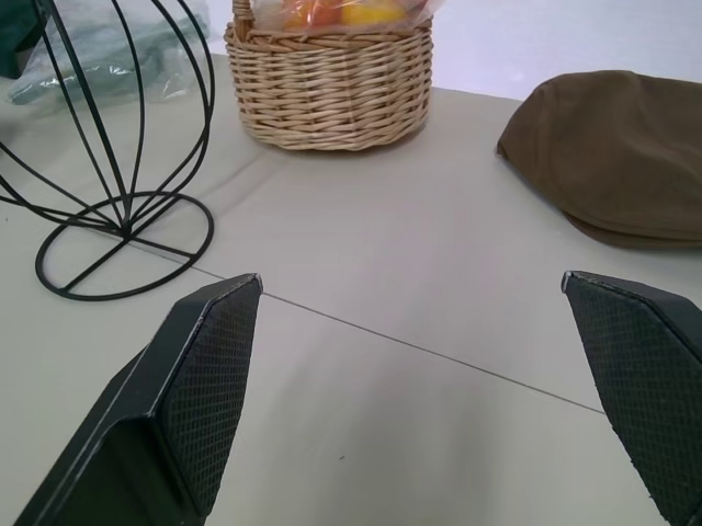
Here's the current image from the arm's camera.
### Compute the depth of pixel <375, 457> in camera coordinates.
Approx. 19.3 cm.

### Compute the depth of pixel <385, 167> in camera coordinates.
Approx. 41.0 cm.

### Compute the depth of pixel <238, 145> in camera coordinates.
Approx. 44.1 cm.

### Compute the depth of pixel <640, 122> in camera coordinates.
Approx. 35.5 cm.

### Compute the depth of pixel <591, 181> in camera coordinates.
Approx. 31.7 cm.

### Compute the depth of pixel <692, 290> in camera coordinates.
Approx. 28.9 cm.

